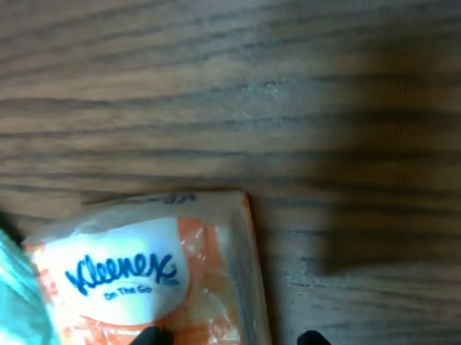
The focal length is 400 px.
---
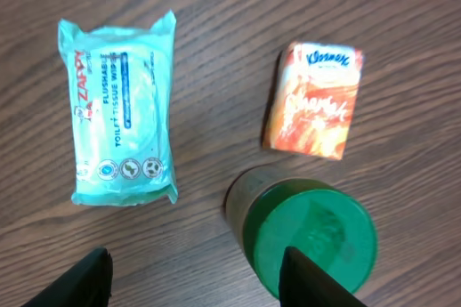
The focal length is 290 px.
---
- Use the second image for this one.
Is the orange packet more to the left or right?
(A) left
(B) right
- B
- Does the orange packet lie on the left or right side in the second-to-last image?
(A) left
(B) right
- A
